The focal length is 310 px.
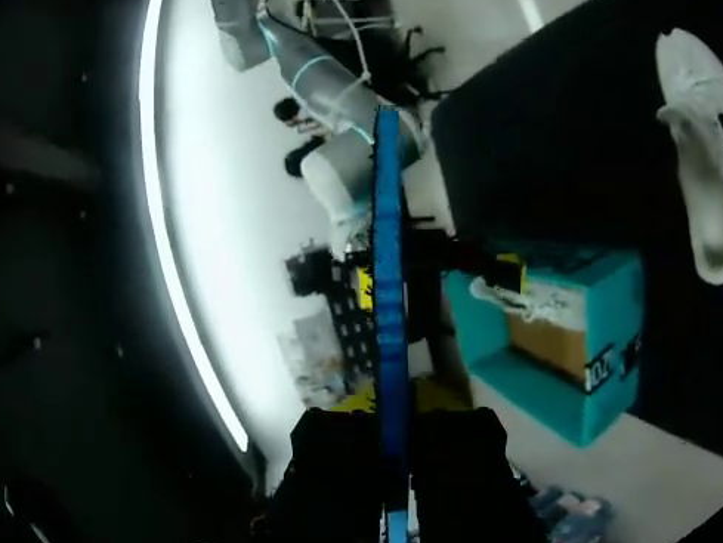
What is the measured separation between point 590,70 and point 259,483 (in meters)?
4.102

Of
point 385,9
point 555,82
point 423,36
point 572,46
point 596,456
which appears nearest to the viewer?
point 572,46

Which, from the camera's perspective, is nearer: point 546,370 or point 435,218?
point 546,370

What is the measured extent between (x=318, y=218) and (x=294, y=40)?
103.95 inches

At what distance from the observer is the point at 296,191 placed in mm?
2984

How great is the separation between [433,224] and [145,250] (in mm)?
2773

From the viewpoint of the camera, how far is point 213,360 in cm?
309.6

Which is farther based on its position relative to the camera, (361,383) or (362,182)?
(361,383)

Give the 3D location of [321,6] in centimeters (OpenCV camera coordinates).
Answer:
(-54.2, -275.3, 239.4)

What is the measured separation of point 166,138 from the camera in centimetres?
265.1

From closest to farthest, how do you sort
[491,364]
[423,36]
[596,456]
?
[491,364] → [596,456] → [423,36]

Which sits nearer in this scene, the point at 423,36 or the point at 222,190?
the point at 423,36

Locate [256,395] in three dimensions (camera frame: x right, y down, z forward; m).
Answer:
(-1.227, 1.402, 3.232)

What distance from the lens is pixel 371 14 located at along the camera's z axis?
253.0 centimetres

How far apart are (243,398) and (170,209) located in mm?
2200

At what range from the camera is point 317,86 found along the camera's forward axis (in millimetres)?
434

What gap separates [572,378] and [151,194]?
3.138 meters

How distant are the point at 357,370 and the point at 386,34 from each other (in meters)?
3.284

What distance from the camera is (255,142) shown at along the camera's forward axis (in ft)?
9.321

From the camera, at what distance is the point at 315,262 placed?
8.833 feet

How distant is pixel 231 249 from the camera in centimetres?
295.5

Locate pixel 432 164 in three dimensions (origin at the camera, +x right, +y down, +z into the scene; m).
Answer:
(0.590, -0.910, 2.506)

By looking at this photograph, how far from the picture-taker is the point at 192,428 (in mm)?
2718
